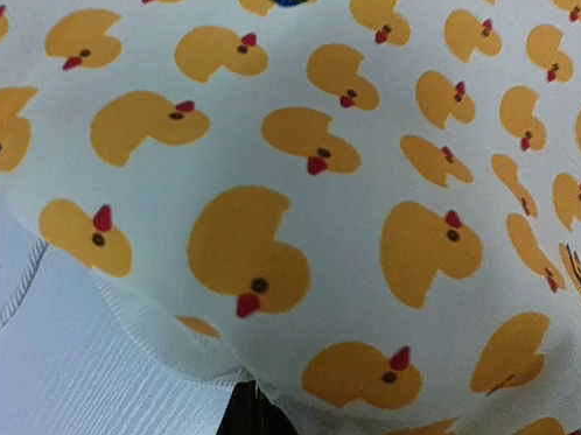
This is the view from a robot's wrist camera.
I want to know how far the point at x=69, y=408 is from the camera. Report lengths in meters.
0.18 meters.
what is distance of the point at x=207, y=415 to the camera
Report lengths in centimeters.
18 centimeters.
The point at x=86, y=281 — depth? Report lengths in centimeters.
20 centimeters.
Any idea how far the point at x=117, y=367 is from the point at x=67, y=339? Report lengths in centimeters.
3 centimeters.
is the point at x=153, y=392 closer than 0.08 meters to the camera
No.
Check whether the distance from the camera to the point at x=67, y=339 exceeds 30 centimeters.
No.
